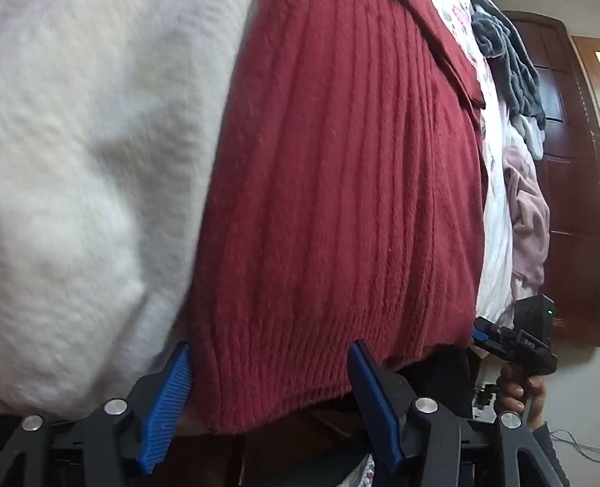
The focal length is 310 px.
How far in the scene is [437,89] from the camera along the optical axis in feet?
0.971

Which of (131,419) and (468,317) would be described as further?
(468,317)

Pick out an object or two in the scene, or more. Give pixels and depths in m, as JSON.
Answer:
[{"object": "white blanket", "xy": [35, 165], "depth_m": 0.063}, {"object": "red sweater", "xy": [336, 186], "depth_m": 0.161}]

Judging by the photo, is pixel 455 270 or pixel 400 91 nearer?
pixel 400 91

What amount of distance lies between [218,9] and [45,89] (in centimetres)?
8.1

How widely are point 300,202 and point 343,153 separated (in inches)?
1.77

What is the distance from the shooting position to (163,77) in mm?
91

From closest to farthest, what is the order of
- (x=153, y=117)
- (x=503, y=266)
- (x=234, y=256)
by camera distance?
(x=153, y=117) → (x=234, y=256) → (x=503, y=266)

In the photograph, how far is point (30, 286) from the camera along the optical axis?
63 mm

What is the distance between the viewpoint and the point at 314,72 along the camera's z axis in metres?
0.145

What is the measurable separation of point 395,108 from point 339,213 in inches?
4.49

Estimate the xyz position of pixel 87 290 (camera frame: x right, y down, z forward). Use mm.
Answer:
(-67, 14, 79)

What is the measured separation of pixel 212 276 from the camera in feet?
0.382

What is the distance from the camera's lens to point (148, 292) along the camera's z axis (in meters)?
0.097

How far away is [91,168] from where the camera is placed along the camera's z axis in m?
0.077

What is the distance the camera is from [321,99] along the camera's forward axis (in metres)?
0.150

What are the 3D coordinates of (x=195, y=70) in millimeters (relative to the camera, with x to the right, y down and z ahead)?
(-38, -68, 100)

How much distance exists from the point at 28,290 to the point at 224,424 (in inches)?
4.17
